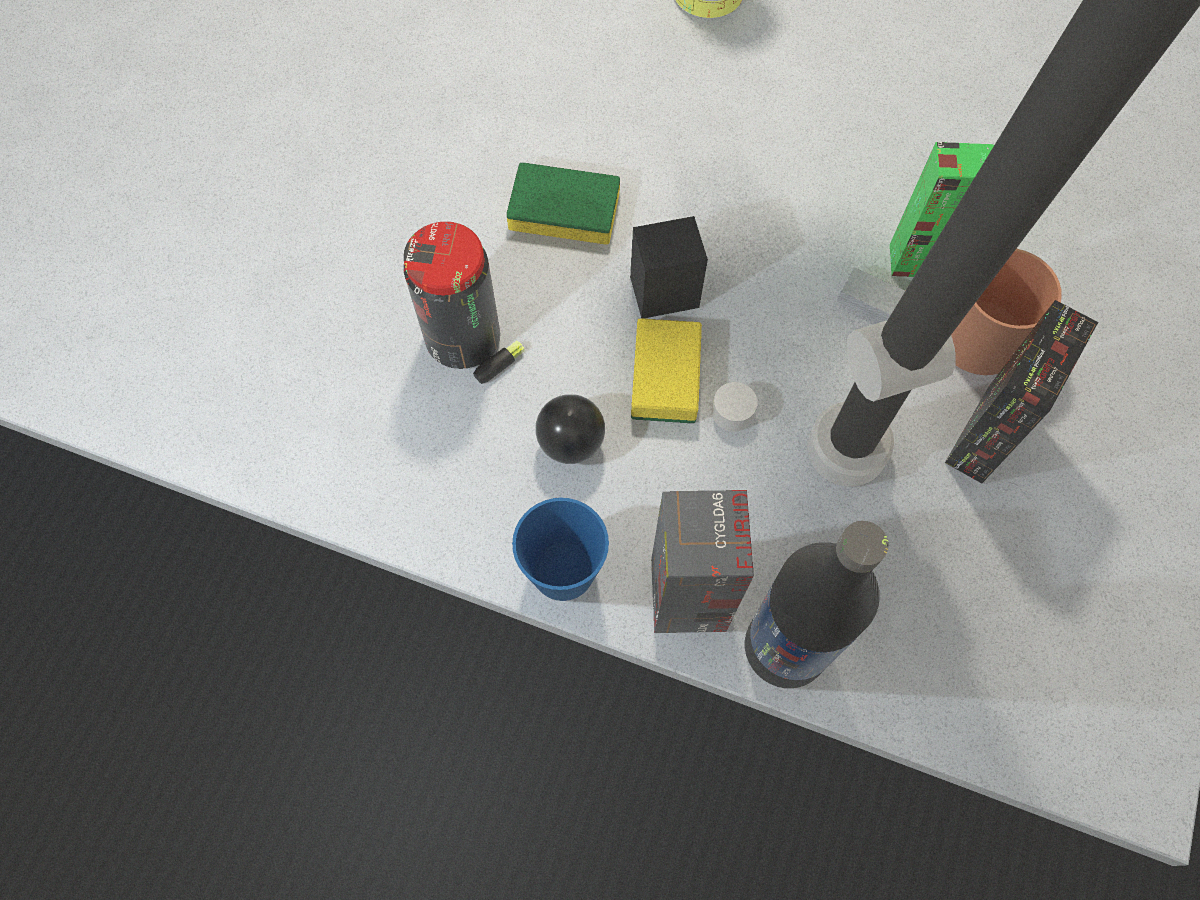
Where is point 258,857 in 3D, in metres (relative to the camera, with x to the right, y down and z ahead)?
(-0.473, 0.564, 1.447)

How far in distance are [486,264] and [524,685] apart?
30.97 inches

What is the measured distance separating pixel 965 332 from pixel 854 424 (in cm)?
18.0

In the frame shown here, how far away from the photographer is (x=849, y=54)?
1.223 m

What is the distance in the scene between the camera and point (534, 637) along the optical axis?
5.150 ft

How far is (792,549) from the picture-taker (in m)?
0.984

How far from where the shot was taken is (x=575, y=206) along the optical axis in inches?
43.44

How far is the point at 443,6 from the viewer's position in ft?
4.100

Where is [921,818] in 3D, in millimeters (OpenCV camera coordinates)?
(452, 519, 1470)

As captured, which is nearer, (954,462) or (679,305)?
(954,462)

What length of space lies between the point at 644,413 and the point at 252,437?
1.266ft

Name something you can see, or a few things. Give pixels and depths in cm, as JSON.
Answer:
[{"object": "cap", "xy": [734, 406], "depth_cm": 101.5}, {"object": "box", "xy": [667, 266], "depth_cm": 100.0}]

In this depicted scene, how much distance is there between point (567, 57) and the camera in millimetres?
1219

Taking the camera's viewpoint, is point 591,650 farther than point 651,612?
Yes

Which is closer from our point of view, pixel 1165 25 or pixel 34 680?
pixel 1165 25

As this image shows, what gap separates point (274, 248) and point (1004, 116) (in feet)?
2.712

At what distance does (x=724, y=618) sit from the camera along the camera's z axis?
2.972 feet

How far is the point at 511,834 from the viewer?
146.0cm
